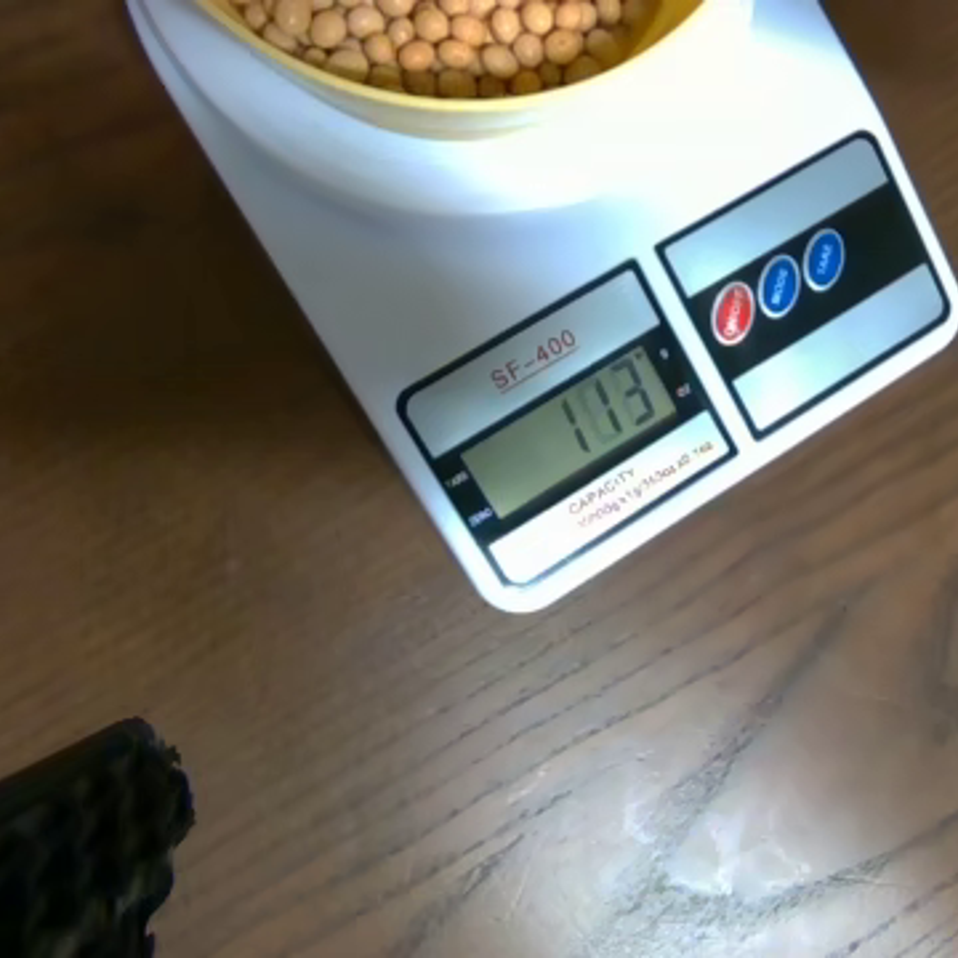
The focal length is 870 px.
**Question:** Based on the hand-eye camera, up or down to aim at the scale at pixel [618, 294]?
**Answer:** To aim directly at the scale at pixel [618, 294], the end effector must shift, in its own camera frame, up.

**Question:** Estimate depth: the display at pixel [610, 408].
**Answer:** The display at pixel [610, 408] is at a depth of 21.2 centimeters.

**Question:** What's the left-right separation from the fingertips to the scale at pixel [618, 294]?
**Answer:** The left/right gap between the gripper fingers and the scale at pixel [618, 294] measures 0.5 centimeters to the right.

